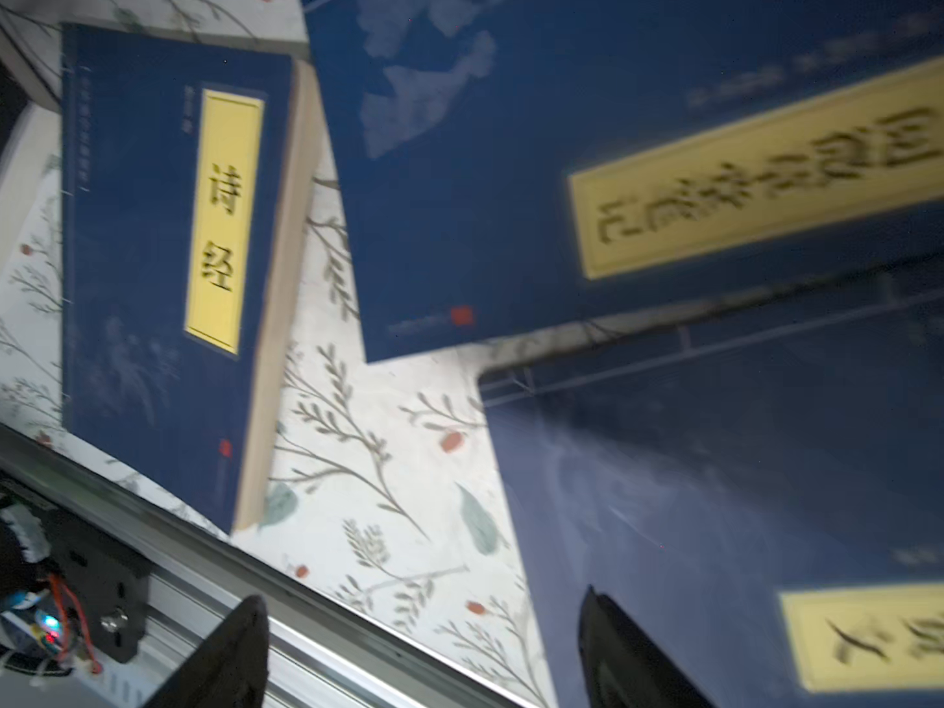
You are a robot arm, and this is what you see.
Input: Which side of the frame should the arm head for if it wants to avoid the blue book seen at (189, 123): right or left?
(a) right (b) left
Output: a
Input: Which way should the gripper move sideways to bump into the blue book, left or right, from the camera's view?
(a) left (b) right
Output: a
